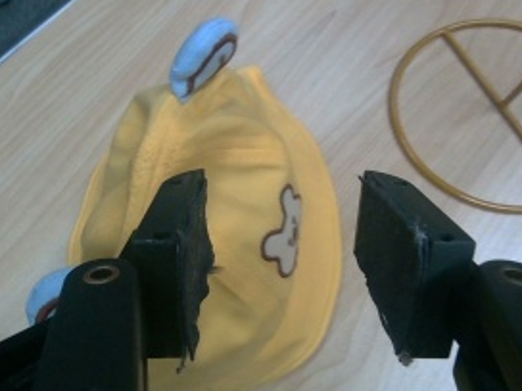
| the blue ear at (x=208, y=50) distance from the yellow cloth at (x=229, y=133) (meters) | 0.037 |
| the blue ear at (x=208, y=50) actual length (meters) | 0.038 |
